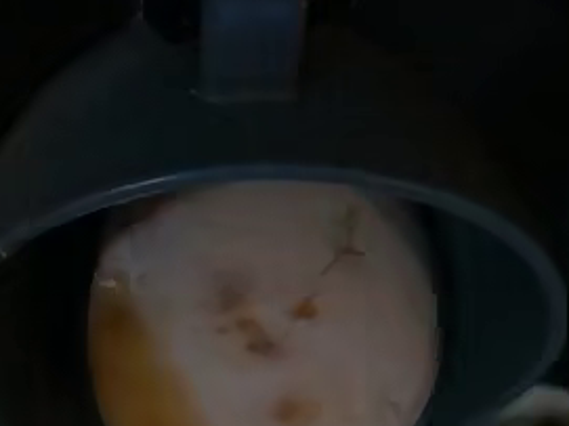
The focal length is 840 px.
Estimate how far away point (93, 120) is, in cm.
9.7
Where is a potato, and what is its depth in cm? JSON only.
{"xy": [263, 341], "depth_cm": 10.1}
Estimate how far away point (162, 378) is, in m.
0.106
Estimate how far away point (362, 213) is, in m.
0.107
